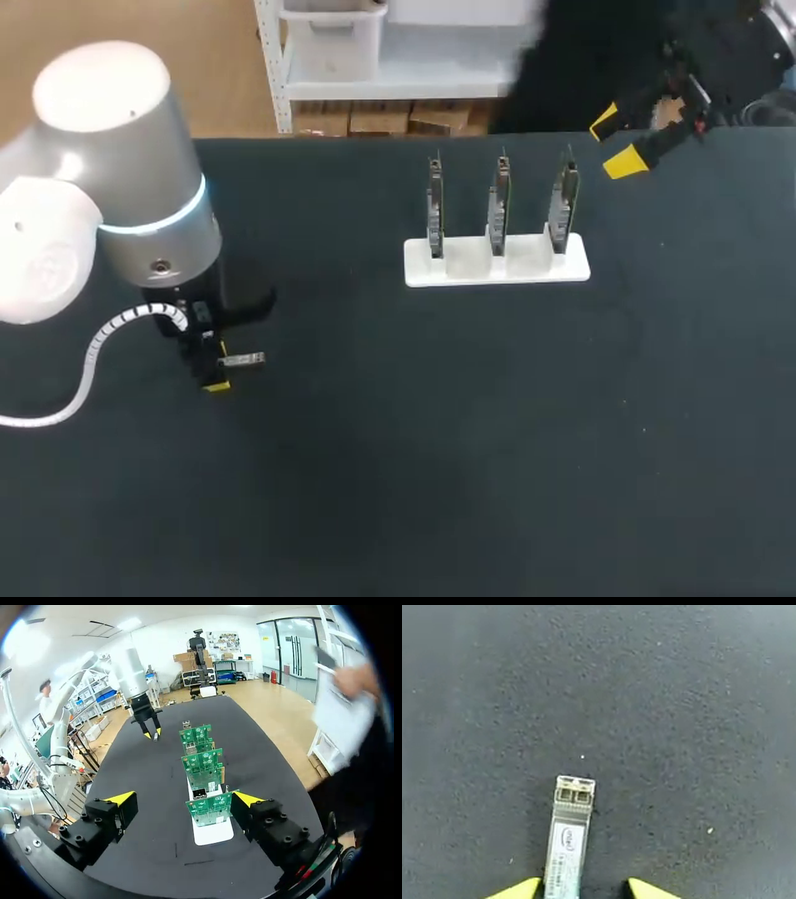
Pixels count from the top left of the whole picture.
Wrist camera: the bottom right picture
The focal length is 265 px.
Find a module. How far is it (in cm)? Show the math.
Pixel: (568, 848)
Endpoints: (548, 845), (585, 849)
Span in the image = √((585 - 548)² + (849 - 845)²) = 37 px
Actual span ≈ 1.3 cm
Distance = focal length · actual span / span in the image = 265 · 1.3 / 37 = 9.3 cm
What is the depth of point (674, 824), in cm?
10.1
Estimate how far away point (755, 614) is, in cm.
10.4
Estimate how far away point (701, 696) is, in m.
0.10
